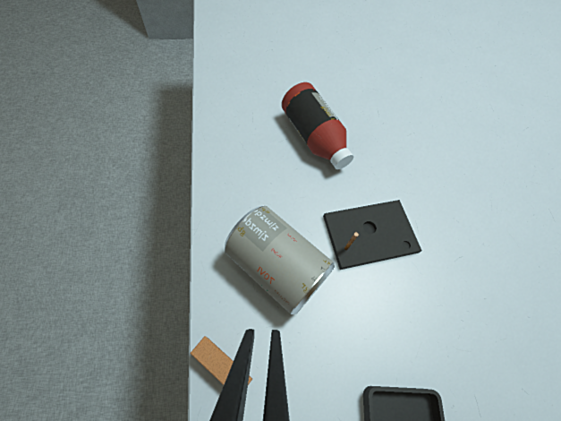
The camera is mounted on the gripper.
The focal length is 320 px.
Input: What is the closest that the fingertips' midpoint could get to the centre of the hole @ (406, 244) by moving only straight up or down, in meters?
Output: 0.228 m
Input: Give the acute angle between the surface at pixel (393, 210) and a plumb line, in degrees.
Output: 90°
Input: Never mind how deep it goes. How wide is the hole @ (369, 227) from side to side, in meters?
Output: 0.018 m
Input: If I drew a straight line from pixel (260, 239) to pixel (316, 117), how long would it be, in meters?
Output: 0.204 m
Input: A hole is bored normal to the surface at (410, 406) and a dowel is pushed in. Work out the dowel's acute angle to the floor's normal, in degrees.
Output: 0°
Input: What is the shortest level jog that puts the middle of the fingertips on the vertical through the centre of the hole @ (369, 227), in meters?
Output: 0.209 m
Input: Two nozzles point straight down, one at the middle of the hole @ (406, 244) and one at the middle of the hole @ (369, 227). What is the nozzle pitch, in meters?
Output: 0.052 m
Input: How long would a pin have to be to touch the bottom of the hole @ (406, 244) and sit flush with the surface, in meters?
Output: 0.004 m
